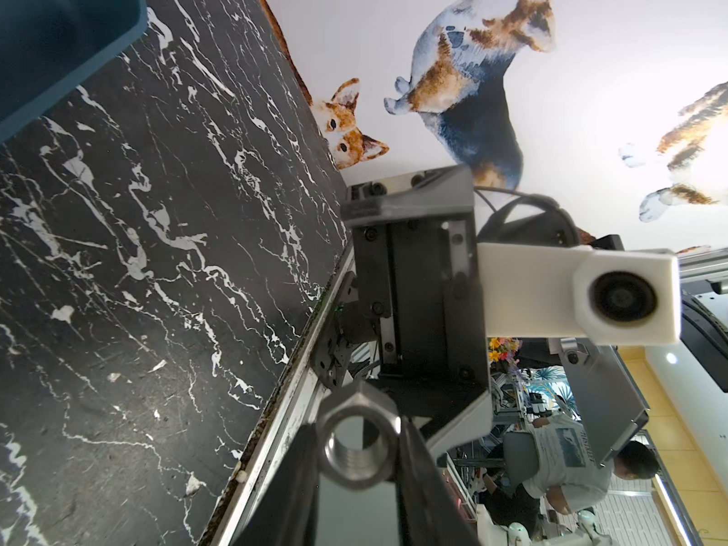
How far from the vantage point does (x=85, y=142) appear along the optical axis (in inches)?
8.87

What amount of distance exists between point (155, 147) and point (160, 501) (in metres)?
0.271

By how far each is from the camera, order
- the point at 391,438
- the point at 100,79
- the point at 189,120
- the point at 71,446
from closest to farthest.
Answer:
1. the point at 391,438
2. the point at 71,446
3. the point at 100,79
4. the point at 189,120

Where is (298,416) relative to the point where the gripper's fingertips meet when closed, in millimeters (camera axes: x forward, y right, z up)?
(265, -76, -109)

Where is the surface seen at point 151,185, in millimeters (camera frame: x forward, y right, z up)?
(264, -187, 72)

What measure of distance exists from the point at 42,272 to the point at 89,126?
113 millimetres

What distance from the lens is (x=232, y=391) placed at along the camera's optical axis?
29.2 cm

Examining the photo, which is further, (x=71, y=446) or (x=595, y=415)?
(x=595, y=415)

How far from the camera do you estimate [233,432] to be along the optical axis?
285mm

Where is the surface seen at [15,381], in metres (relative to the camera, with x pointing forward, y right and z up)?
(0.171, -0.198, -0.057)

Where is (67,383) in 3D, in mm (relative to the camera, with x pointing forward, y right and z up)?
(190, -186, -65)

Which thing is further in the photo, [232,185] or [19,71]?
[232,185]

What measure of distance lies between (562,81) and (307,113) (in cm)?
42.2

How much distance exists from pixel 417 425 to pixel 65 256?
24.5cm

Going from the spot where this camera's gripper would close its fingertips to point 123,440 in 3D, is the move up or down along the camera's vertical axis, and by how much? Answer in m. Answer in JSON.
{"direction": "down", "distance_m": 0.059}

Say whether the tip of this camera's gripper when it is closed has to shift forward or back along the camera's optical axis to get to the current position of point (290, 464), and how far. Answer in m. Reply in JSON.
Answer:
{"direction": "back", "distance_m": 0.021}

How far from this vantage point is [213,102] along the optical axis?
1.145ft

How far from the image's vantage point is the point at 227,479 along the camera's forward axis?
0.884 ft

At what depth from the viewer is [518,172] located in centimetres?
57.4

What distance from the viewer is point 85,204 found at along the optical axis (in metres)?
0.217

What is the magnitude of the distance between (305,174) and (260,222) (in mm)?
153

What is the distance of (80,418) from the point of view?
0.192 meters

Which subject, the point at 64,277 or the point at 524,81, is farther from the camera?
the point at 524,81

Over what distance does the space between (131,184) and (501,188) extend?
58.4 cm

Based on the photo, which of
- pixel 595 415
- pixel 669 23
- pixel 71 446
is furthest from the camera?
pixel 595 415

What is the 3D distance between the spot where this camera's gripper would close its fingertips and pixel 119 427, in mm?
207

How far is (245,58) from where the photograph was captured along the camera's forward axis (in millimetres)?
417
